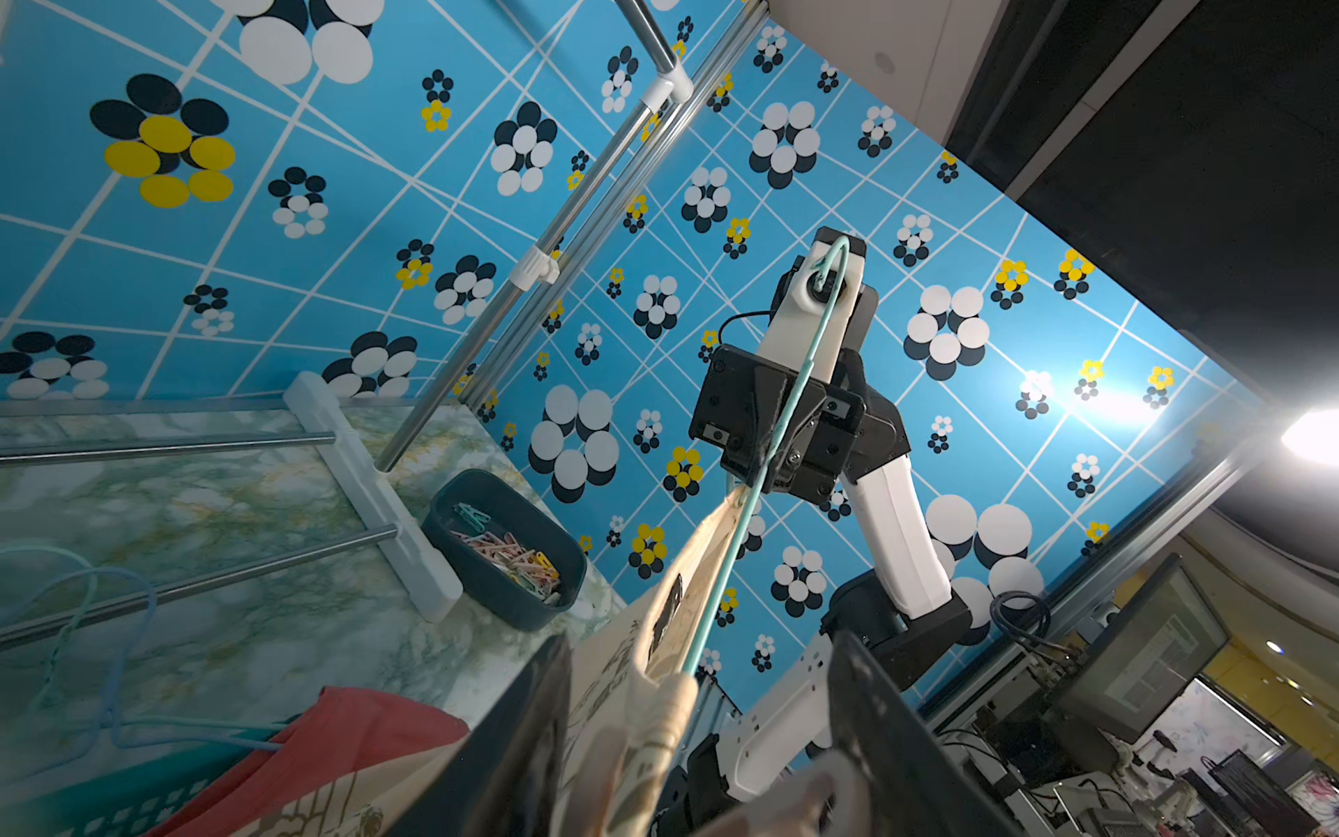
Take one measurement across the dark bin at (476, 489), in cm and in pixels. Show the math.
Actual span ≈ 17.1 cm
Opposite edges: (469, 594), (536, 508)
Apparent span = sqrt((536 - 469)^2 + (594 - 508)^2) = 109 px
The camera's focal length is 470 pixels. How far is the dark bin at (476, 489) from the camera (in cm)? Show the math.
Distance from the camera = focal length * actual span / apparent span = 470 * 17.1 / 109 = 73.7 cm
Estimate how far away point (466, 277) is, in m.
0.83
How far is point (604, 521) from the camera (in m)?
0.98
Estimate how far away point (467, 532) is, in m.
0.73
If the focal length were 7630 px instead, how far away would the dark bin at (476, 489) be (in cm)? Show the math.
Distance from the camera = focal length * actual span / apparent span = 7630 * 17.1 / 109 = 1197.0 cm
